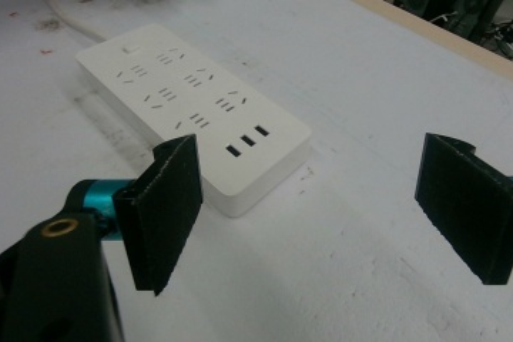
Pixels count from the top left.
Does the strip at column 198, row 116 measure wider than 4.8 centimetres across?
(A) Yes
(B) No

A

